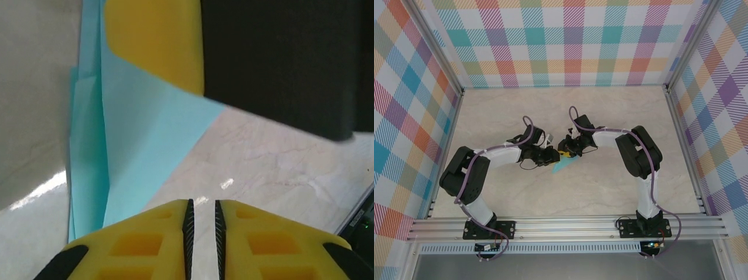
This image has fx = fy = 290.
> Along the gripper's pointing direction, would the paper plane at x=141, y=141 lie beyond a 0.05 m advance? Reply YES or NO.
NO
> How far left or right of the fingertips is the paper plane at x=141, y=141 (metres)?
0.027 left
